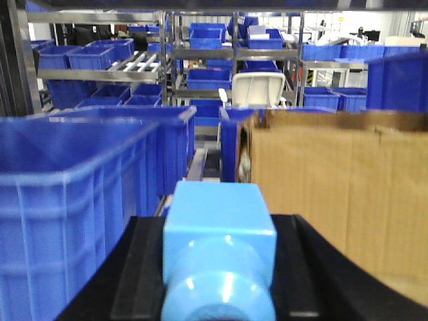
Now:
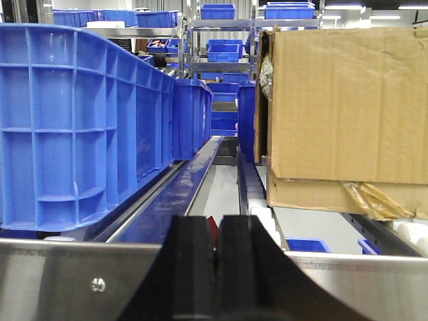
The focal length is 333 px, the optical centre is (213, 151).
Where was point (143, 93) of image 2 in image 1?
[128, 170]
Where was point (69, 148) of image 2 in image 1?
[62, 277]
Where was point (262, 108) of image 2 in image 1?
hidden
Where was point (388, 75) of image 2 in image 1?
[354, 176]
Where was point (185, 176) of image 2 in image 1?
hidden
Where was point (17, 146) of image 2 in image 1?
[13, 280]
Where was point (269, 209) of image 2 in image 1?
hidden
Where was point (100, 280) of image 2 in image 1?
out of view
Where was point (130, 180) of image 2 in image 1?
hidden
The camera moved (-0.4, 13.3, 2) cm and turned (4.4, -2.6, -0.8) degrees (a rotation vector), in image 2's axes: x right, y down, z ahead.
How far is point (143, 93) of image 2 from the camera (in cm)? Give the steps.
Same point in image 1: (128, 170)
Lens distortion: small
Corrected for the turn = (128, 170) rotated by (-4.4, 2.6, 0.8) degrees = (143, 194)
Parallax in y = 194 − 93 = 101 px
Pixels from centre = 194 − 151 = 43 px
Depth = (focal length × move down − pixels from centre × move ahead) / parallax = (333 × 13.3 − 43 × 2) / 101 = (4428.9 − 86) / 101 = 4342.9 / 101 = 43.0 cm
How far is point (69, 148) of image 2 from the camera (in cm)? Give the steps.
Same point in image 1: (62, 277)
Lens distortion: small
Corrected for the turn = (62, 277) rotated by (-4.4, 2.6, 0.8) degrees = (73, 302)
Parallax in y = 302 − 148 = 154 px
Pixels from centre = 302 − 151 = 151 px
Depth = (focal length × move down − pixels from centre × move ahead) / parallax = (333 × 13.3 − 151 × 2) / 154 = (4428.9 − 302) / 154 = 4126.9 / 154 = 26.8 cm
